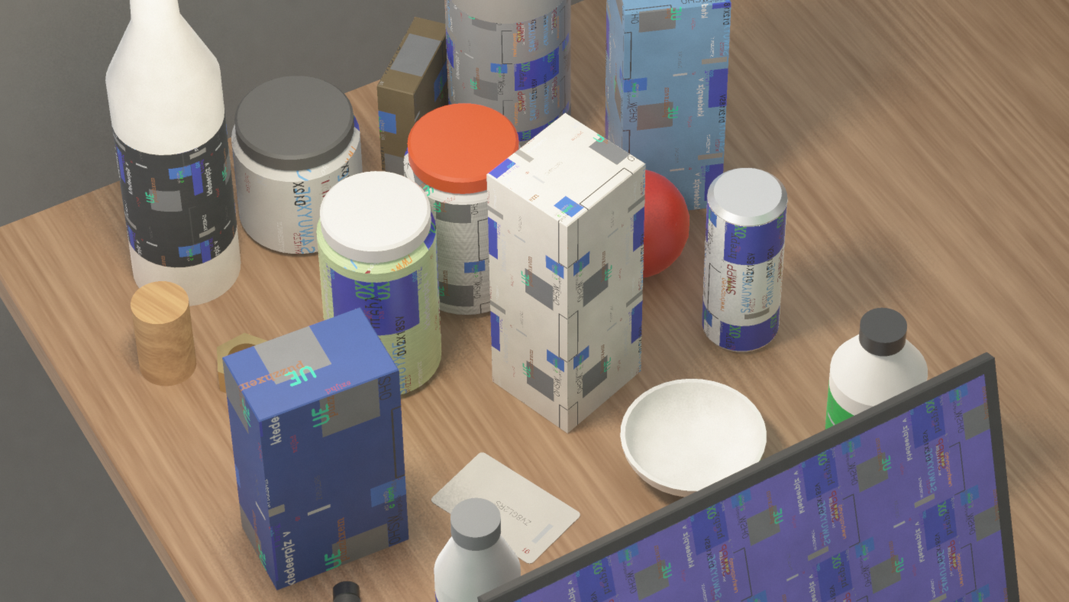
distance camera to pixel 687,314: 2.3 meters
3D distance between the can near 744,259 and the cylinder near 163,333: 0.4 meters
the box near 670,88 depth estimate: 2.3 meters
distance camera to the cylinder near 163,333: 2.3 meters
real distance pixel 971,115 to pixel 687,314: 0.3 meters
